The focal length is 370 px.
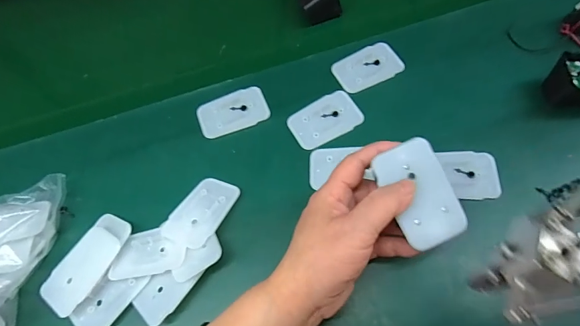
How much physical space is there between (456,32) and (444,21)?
0.019 metres

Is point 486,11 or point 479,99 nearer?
point 479,99

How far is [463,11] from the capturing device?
0.417 metres

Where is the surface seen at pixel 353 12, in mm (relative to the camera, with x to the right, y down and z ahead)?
(82, -195, 476)

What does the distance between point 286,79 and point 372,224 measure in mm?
216

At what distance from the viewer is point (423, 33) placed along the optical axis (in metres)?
0.407

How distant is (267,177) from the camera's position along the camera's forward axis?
0.352m

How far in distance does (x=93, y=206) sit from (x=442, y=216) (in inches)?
12.11

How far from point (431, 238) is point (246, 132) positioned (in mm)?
204

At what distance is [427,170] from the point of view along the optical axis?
0.257 meters

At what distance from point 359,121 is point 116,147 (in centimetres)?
24.5

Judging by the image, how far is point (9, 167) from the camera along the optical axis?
37.6 cm

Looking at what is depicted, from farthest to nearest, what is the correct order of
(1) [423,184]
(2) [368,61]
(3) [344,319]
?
(2) [368,61], (3) [344,319], (1) [423,184]

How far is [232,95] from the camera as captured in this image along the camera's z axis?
39.1 cm

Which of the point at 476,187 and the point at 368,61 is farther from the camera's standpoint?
the point at 368,61

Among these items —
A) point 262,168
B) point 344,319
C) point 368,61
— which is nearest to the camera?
point 344,319

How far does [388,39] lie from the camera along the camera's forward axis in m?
0.409

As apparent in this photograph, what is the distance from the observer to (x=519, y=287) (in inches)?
6.86

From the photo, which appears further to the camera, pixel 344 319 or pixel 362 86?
pixel 362 86

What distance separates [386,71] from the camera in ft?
1.274

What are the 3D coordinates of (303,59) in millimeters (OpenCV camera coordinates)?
(15, -115, 408)

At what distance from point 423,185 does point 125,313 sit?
10.09 inches

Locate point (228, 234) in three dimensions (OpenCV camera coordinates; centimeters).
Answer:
(-5.4, 6.2, 33.2)
